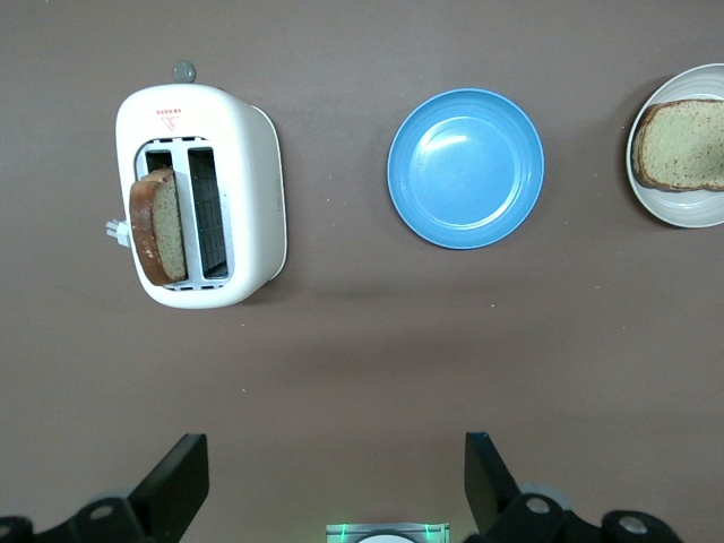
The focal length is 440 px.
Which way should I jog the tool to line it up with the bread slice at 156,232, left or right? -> left
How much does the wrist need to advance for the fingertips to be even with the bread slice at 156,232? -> 231mm
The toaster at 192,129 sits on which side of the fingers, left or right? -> left
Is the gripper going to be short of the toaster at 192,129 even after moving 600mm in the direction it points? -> no
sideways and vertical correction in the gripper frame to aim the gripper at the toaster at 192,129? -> left by 153mm and up by 179mm
